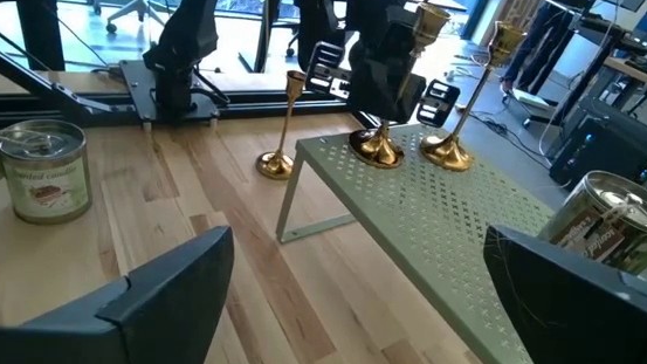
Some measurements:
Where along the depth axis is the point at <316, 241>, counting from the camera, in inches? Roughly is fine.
Close to 20 inches.
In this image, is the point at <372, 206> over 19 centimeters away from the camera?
yep
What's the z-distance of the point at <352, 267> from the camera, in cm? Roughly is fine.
50 centimeters, roughly.
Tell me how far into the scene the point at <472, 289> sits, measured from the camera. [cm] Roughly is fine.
30 centimeters or so.
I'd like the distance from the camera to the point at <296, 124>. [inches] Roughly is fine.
Depth: 29 inches.
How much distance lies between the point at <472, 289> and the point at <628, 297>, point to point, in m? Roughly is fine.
~0.26 meters
